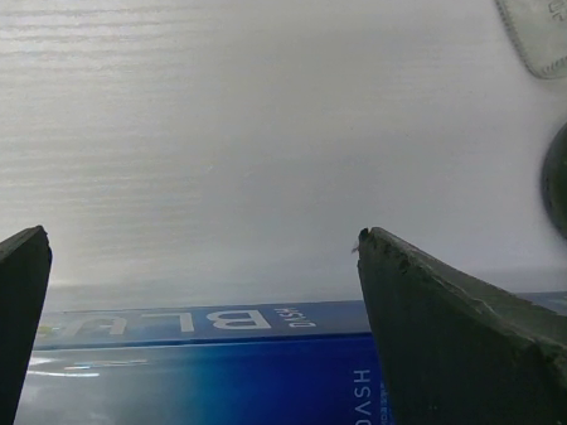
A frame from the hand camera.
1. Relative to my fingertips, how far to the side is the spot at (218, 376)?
0.5 cm right
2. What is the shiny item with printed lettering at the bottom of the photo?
A packaging box
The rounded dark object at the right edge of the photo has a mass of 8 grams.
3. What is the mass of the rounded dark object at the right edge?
The rounded dark object has a mass of 8 grams.
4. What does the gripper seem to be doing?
It seems to be reaching with open fingers towards the item at the bottom of the view, perhaps to pick it up.
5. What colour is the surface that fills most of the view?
The surface is a pale greyish white.
